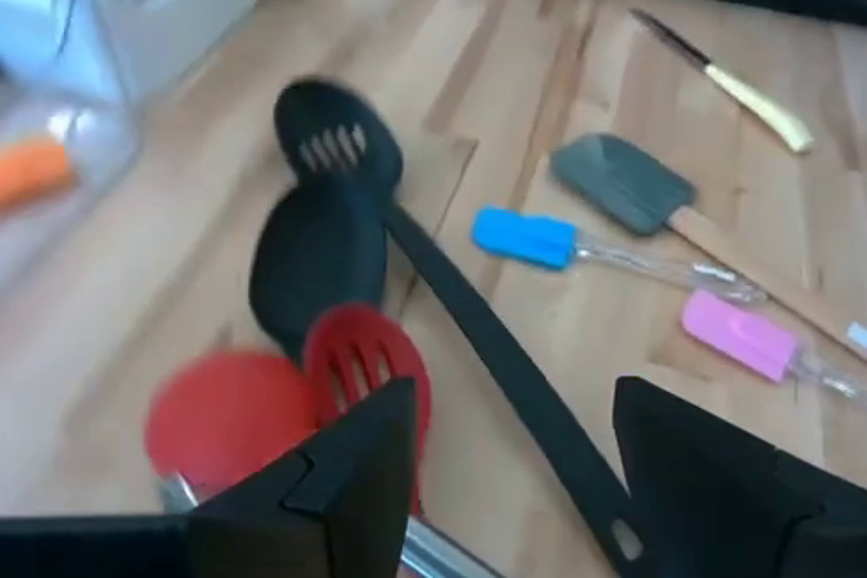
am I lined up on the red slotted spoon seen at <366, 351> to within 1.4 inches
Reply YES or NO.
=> NO
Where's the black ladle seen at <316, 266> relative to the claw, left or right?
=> left
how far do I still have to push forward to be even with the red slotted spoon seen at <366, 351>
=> approximately 6.3 inches
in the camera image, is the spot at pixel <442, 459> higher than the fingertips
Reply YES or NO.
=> NO
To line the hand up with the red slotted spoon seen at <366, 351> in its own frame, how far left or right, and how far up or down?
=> 2.4 inches to the left; 2.6 inches down
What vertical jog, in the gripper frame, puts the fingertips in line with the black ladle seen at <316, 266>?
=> 1.3 inches down
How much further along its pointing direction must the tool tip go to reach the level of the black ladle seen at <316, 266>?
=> approximately 7.6 inches
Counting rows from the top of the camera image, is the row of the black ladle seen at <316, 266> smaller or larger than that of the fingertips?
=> smaller
